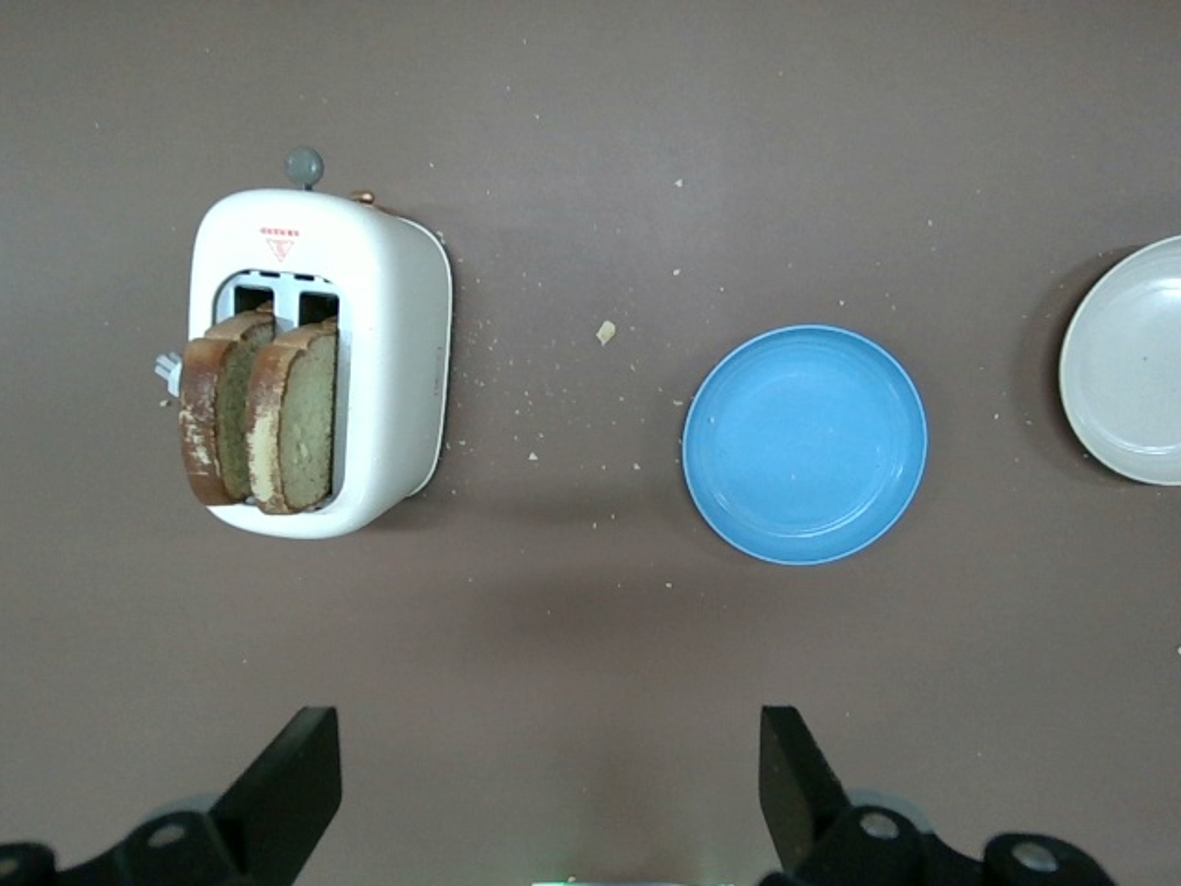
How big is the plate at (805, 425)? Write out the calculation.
Physical span ≈ 19.7 cm
Opposite edges: (683, 444), (927, 444)
Span in the image = 927 - 683 = 244 px
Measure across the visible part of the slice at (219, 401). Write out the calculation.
Physical span ≈ 10.8 cm
Opposite edges: (204, 502), (232, 318)
Span in the image = √((232 - 204)² + (502 - 318)²) = 186 px
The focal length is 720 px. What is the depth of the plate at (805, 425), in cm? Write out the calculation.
Depth = focal length · physical span / span in the image = 720 · 19.7 / 244 = 58.1 cm
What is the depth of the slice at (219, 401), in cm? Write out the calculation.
Depth = focal length · physical span / span in the image = 720 · 10.8 / 186 = 41.8 cm
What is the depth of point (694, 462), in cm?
59.5
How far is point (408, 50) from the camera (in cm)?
56.0
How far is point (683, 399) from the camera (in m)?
0.599
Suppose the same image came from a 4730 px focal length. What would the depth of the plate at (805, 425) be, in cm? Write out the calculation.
Depth = focal length · physical span / span in the image = 4730 · 19.7 / 244 = 381.9 cm
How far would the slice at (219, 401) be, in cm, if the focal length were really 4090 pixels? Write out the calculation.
Depth = focal length · physical span / span in the image = 4090 · 10.8 / 186 = 237.5 cm
